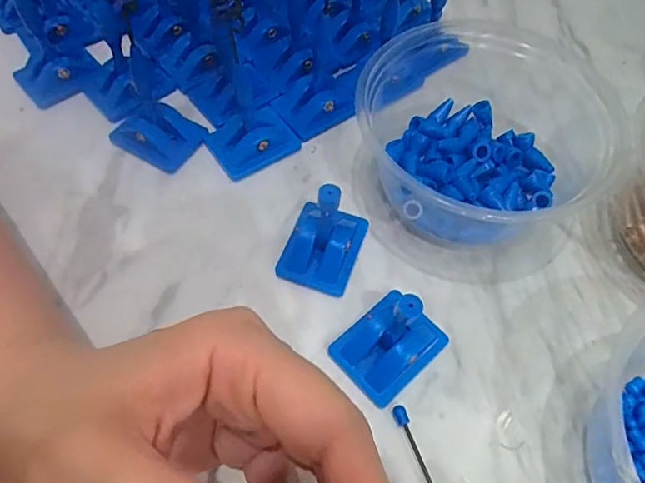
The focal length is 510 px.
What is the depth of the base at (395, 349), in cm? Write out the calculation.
Edge pixels: (345, 374), (422, 302)
Real span ≈ 4.3 cm
Apparent span = √((422 − 345)² + (374 − 302)²) = 105 px
Distance = focal length × real span / apparent span = 510 × 4.3 / 105 = 20.9 cm
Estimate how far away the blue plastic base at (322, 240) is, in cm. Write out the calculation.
Edge pixels: (338, 186), (301, 285)
Real span ≈ 4.8 cm
Apparent span = √((338 − 301)² + (285 − 186)²) = 106 px
Distance = focal length × real span / apparent span = 510 × 4.8 / 106 = 23.1 cm
